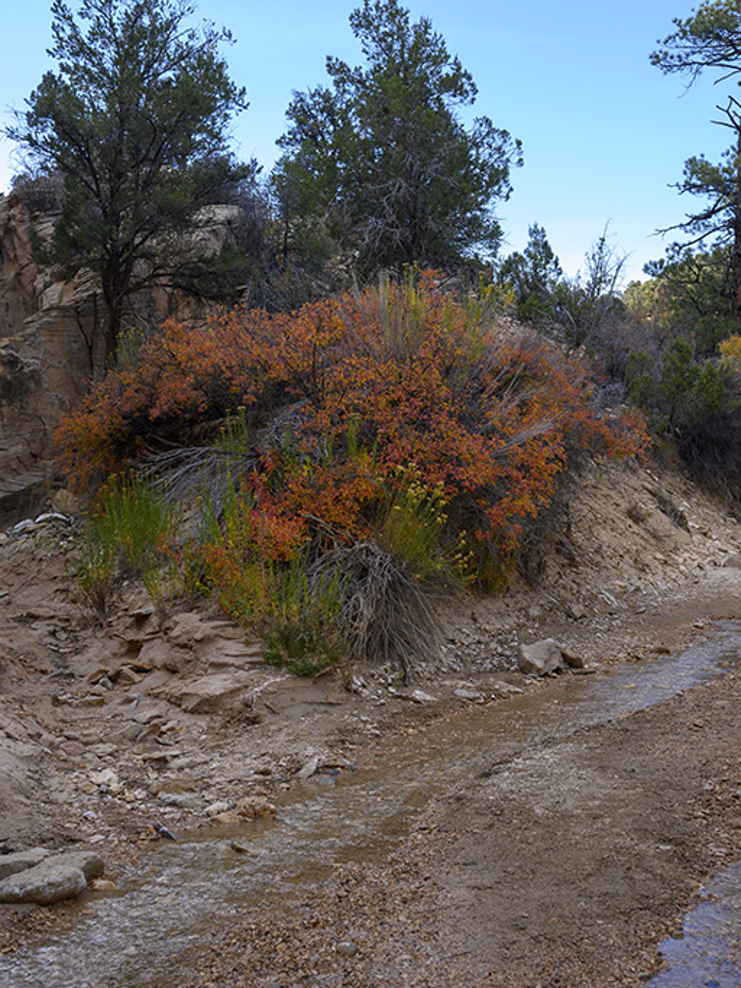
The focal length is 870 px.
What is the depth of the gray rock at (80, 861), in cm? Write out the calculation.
Opposite edges: (51, 856), (101, 875)
Actual span ≈ 24.3 cm
Span in pixels = √((101 - 51)² + (875 - 856)²) = 53 px
Depth = focal length × actual span / span in pixels = 870 × 24.3 / 53 = 398.9 cm
